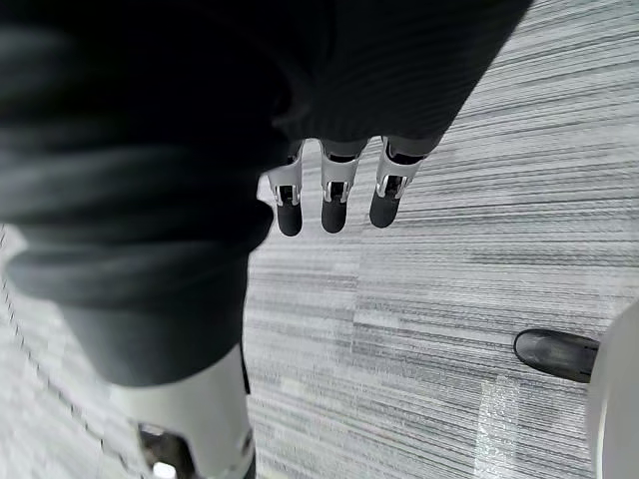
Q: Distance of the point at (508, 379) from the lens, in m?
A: roughly 0.50m
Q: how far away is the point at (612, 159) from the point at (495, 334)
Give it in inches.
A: roughly 13in
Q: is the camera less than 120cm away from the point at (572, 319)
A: yes
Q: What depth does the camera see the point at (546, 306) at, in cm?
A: roughly 49cm
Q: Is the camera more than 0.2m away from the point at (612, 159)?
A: yes
